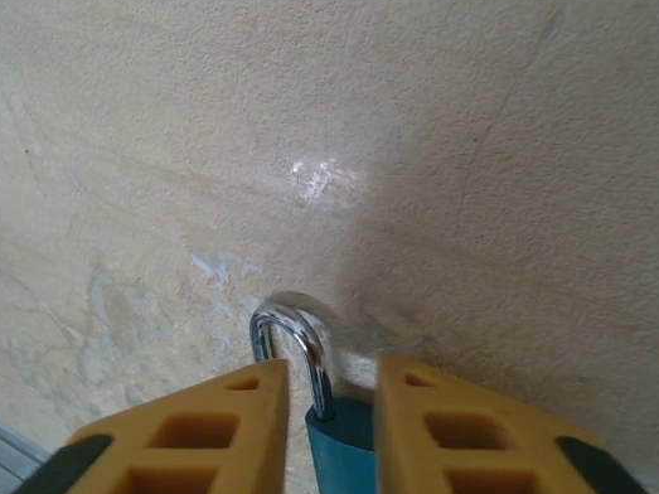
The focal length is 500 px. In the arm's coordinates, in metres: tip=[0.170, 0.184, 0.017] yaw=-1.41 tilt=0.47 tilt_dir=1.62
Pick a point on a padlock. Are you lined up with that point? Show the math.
Padlock: at (338, 421)
Going straight down, the gripper lands at: (354, 351)
Offset right in the image ≈ -0.001 m
Offset up in the image ≈ -0.014 m
Image right, in the arm's axes = (cos(yaw), sin(yaw)) = (cos(-1.41), sin(-1.41)) = (0.160, -0.987)
Image up, in the arm's axes = (-sin(yaw), cos(yaw)) = (0.987, 0.160)
Move = offset right × image right + offset up × image up = -0.001 × (0.160, -0.987) + (-0.014) × (0.987, 0.160) = (-0.014, -0.001) m
Target = tip + move = (0.170, 0.184) + (-0.014, -0.001) = (0.156, 0.183) m
Length of the move = √((-0.014)² + (-0.001)²) = 0.014 m
Lined up (within 0.02 m)? 0.014 < 0.02, so yes
